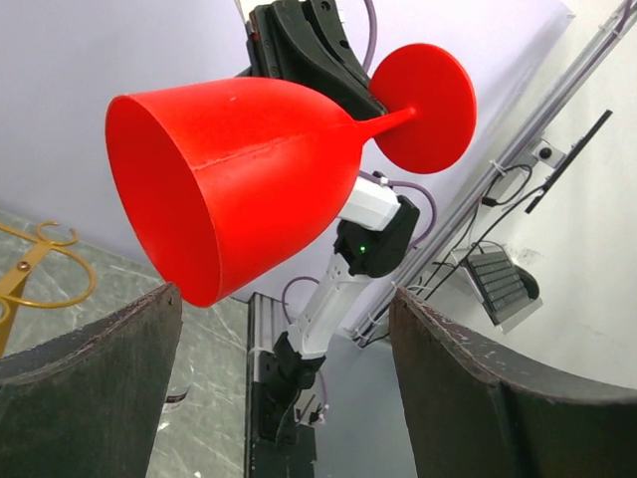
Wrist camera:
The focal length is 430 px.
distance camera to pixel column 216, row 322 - 89.5 centimeters.
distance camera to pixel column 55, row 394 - 7.0 centimeters.
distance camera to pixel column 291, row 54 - 29.9 centimeters.
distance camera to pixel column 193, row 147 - 12.9 centimeters.
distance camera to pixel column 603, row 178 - 117.7 centimeters.
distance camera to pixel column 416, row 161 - 26.3 centimeters.
